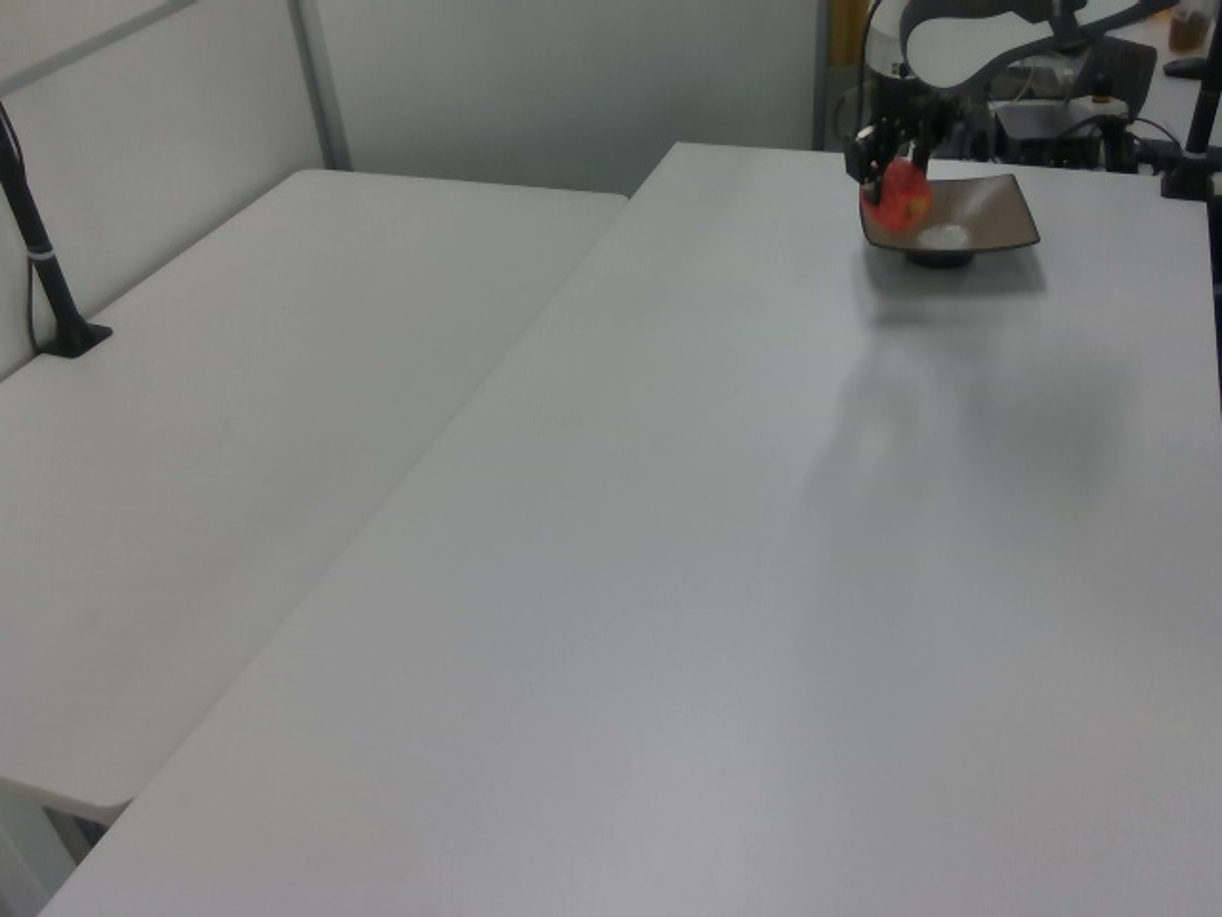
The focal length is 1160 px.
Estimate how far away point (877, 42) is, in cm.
118.5
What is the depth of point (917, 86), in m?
1.209
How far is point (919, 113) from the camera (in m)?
1.237
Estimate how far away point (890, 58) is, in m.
1.184
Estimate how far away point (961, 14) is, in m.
1.017
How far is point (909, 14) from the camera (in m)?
1.059
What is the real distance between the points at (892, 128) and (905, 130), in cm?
1.5
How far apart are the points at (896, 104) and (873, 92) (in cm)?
3.2
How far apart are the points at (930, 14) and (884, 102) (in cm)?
20.3
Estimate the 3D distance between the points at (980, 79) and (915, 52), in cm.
6.3
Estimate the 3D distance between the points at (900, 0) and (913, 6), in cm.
8.7
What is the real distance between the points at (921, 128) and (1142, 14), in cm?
35.3
